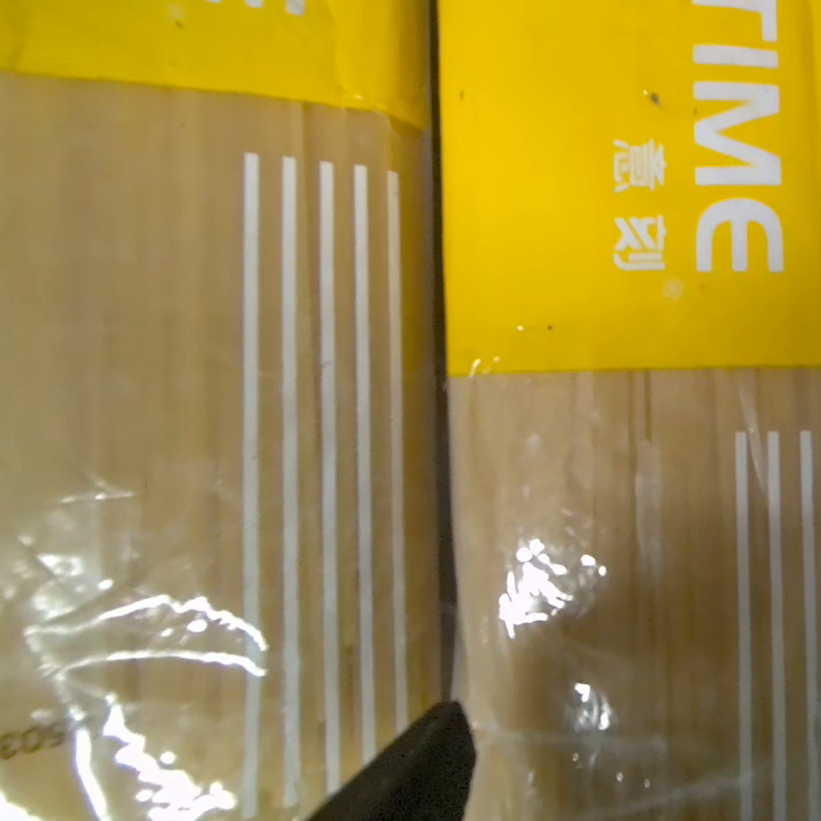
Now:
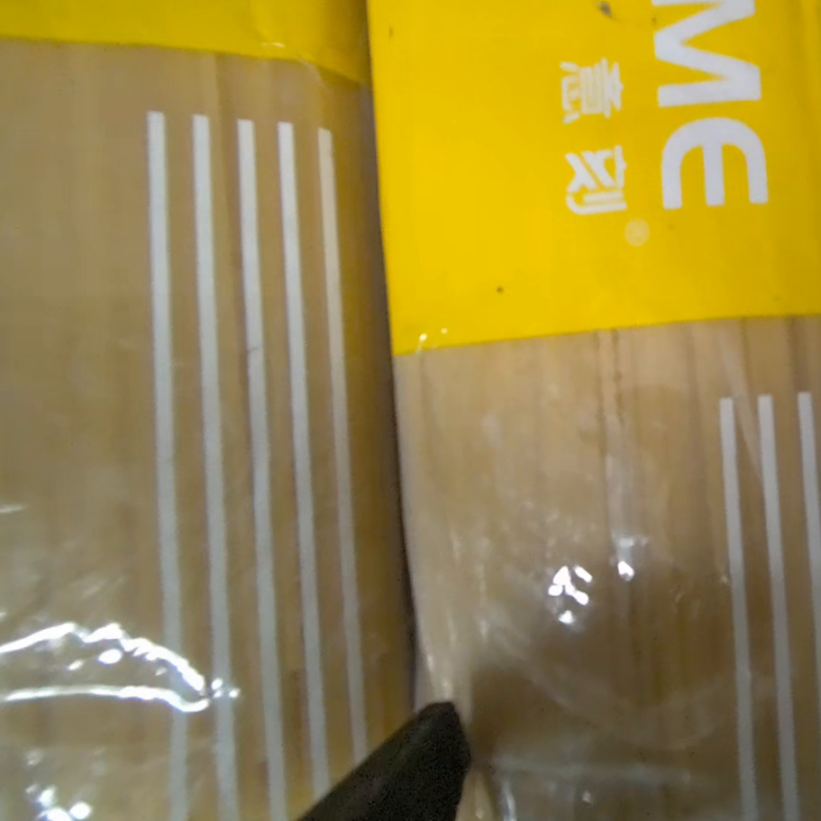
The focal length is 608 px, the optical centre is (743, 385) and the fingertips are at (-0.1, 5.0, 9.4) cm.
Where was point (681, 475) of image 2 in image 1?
[698, 494]
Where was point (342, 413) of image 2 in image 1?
[397, 422]
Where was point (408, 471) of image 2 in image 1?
[457, 477]
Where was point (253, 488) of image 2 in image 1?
[322, 484]
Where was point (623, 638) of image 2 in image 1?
[641, 627]
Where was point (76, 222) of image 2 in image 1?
[180, 247]
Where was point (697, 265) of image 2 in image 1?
[721, 320]
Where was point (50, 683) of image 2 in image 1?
[144, 647]
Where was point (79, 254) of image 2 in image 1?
[182, 275]
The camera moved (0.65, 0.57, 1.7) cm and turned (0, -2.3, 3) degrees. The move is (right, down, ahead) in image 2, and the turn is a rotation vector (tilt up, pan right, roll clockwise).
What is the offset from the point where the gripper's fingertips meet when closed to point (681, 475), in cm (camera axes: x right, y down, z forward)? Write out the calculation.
In image 1: (698, 494)
Lens distortion: small
With the camera's turn undone = (698, 494) rotated by (0, 2.3, -3) degrees = (728, 495)
Parallax in x = 728 - 681 = 47 px
Pixels from centre = 728 - 743 = -15 px
Depth = (focal length * move right - pixels from centre * move ahead) / parallax = (608 * 0.65 - (-15) * 1.7) / 47 = (395.2 - (-25.5)) / 47 = 420.7 / 47 = 9.0 cm
Right of the camera = (x - centre x) * depth / focal length = (681 - 743) * 9.0 / 608 = -0.9 cm
Down from the camera = (y - centre y) * depth / focal length = (475 - 385) * 9.0 / 608 = 1.3 cm
Offset = (right, down, depth) - fingertips = (-0.9, 1.3, 9.0) - (-0.1, 5.0, 9.4) = (-0.8, -3.7, -0.4) cm
Would closing now pinch that exact spot? no
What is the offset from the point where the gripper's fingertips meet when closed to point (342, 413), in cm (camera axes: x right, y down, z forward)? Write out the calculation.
In image 1: (397, 422)
Lens distortion: small
With the camera's turn undone = (397, 422) rotated by (0, 2.3, -3) degrees = (431, 438)
Parallax in x = 431 - 342 = 89 px
Pixels from centre = 431 - 743 = -312 px
Depth = (focal length * move right - pixels from centre * move ahead) / parallax = (608 * 0.65 - (-312) * 1.7) / 89 = (395.2 - (-530.4)) / 89 = 925.6 / 89 = 10.4 cm
Right of the camera = (x - centre x) * depth / focal length = (342 - 743) * 10.4 / 608 = -6.9 cm
Down from the camera = (y - centre y) * depth / focal length = (413 - 385) * 10.4 / 608 = 0.5 cm
Offset = (right, down, depth) - fingertips = (-6.9, 0.5, 10.4) - (-0.1, 5.0, 9.4) = (-6.8, -4.5, 1.0) cm
Would closing now pinch that exact spot? no
